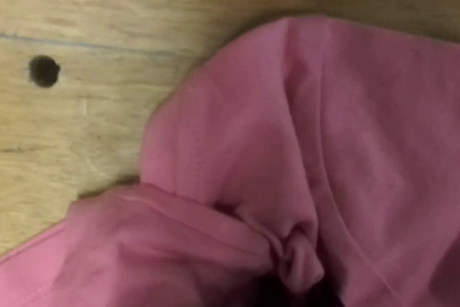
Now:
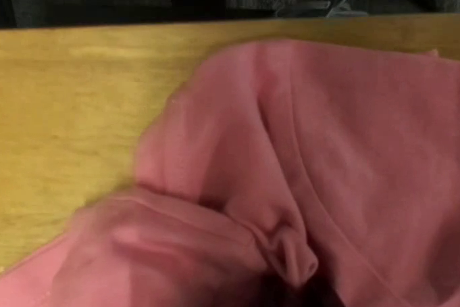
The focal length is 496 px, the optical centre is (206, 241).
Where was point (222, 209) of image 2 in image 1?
moved
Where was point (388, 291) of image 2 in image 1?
moved
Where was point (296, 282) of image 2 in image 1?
moved
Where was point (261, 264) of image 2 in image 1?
moved
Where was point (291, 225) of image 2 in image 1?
moved
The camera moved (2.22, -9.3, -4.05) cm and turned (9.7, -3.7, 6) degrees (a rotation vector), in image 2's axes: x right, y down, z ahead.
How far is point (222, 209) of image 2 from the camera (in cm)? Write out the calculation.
Same point in image 1: it moved, so can't triangulate
Estimated depth ≈ 16.1 cm
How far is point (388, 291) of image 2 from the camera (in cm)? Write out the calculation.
Same point in image 1: it moved, so can't triangulate
Estimated depth ≈ 16.3 cm
